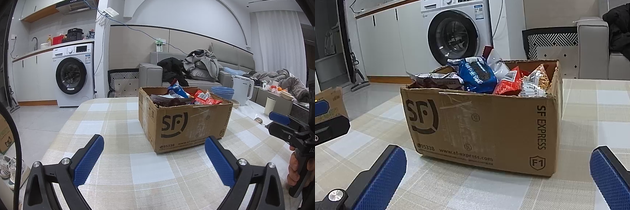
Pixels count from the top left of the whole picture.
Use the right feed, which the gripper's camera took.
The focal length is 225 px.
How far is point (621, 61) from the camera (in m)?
1.372
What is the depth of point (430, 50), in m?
2.063
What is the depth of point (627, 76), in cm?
139.6
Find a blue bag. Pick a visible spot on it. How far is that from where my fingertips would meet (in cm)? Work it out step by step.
Where the fingertips would meet: pixel (500, 147), depth ≈ 12.9 cm
Blue bag: pixel (475, 76), depth ≈ 27.8 cm
Ahead = object depth − fingertip depth = 27.8 − 12.9 = 14.9 cm
Right of the fingertips ≈ -2.9 cm
Down from the fingertips ≈ -4.9 cm
Total distance = √(ahead² + right² + down²) = √(14.9² + (-2.9)² + (-4.9)²) = 16.0 cm
